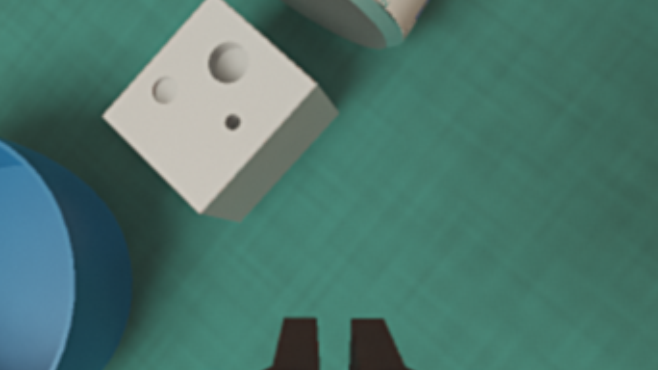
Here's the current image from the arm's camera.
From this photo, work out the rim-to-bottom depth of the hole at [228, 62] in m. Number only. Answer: 0.009
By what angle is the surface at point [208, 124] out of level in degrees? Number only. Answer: 0
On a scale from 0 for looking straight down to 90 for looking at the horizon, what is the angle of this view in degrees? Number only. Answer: 12
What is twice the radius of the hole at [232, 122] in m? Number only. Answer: 0.006
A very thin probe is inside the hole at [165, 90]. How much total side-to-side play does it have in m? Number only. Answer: 0.010
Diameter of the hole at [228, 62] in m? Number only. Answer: 0.016
